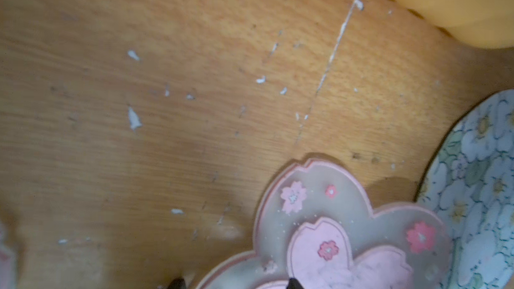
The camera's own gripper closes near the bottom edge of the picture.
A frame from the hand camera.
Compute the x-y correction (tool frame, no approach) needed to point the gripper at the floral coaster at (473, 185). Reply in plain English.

Needs 18 cm right and 1 cm up to point at the floral coaster at (473, 185).

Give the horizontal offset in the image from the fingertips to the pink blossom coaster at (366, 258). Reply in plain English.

8 cm right to line up with the pink blossom coaster at (366, 258).

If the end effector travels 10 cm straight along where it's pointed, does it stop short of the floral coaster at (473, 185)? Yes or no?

no

